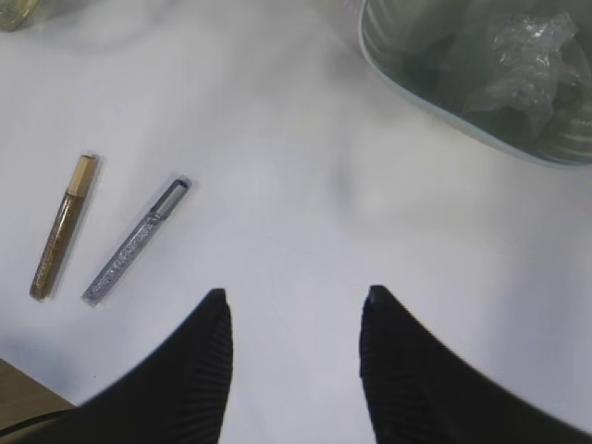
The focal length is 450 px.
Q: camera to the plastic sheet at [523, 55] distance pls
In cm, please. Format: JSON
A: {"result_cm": 26.4}
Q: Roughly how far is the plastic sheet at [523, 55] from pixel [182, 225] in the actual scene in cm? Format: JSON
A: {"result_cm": 26.3}
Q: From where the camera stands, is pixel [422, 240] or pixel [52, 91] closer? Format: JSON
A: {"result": "pixel [422, 240]"}
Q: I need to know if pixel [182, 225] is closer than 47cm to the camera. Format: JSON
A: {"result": true}
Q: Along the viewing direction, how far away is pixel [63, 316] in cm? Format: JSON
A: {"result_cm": 39.2}
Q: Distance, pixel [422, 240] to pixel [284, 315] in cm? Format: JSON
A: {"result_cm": 11.7}
